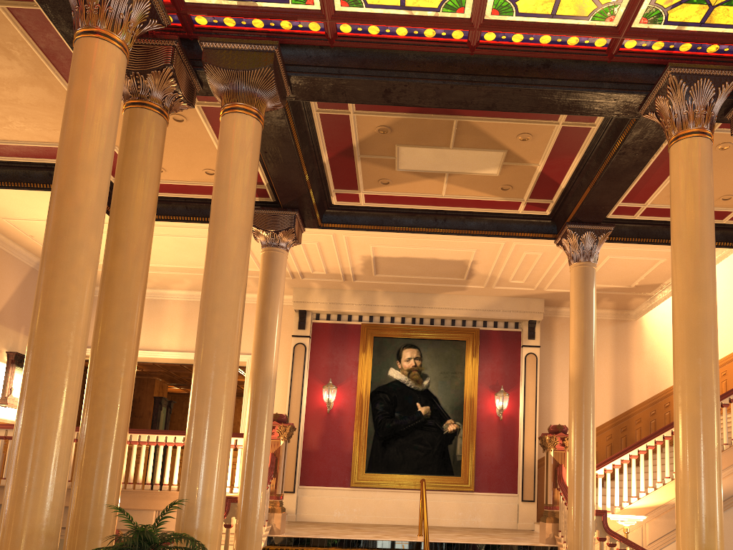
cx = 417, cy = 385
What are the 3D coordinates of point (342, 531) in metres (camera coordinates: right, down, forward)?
(-1.16, 2.37, 10.13)

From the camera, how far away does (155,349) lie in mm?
13336

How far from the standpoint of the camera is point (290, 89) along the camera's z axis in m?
5.77

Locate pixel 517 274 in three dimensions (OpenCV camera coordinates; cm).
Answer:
(189, -210, 1174)

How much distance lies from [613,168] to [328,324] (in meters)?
7.57

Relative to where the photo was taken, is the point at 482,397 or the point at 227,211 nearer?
the point at 227,211

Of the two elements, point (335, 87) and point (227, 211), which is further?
point (335, 87)

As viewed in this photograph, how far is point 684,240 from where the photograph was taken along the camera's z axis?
5243 millimetres

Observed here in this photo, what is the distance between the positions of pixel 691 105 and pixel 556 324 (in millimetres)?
8441

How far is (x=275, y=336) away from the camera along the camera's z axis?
8.26 m

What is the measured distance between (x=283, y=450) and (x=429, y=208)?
4.09 meters

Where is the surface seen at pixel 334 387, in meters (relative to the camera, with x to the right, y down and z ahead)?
(-1.66, 0.02, 12.74)

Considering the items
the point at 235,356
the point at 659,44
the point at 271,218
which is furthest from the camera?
the point at 271,218

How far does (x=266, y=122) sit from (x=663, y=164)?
4632 mm

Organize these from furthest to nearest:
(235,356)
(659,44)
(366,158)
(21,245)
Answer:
1. (21,245)
2. (366,158)
3. (659,44)
4. (235,356)

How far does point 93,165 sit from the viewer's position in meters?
4.31

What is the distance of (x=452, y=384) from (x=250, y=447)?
6.00 metres

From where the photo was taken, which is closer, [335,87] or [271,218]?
[335,87]

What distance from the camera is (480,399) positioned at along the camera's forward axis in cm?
1314

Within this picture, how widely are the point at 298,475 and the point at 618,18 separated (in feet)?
32.3

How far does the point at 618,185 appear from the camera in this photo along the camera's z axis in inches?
291

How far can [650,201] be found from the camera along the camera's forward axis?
8.34 m

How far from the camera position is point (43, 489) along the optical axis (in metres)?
3.94
